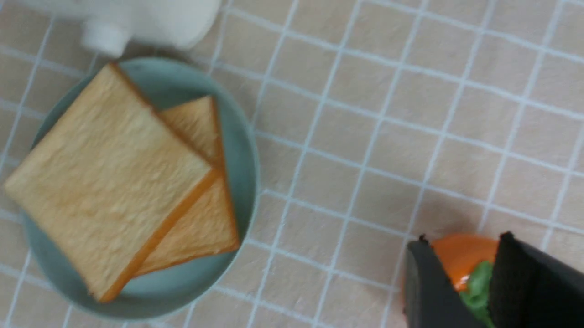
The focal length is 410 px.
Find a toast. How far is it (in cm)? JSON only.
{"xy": [110, 179], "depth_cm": 30.5}
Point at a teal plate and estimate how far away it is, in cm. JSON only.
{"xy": [157, 293], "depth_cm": 32.9}
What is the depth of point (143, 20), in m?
0.281
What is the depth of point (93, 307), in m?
0.316
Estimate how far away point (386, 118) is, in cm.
33.6
